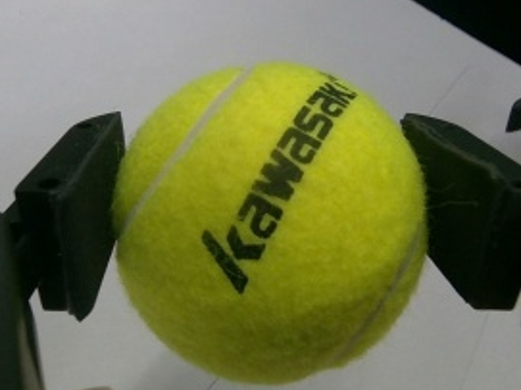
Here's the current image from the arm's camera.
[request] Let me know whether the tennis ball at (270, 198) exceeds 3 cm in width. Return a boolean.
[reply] True
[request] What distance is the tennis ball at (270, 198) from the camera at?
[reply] 7.6 cm.
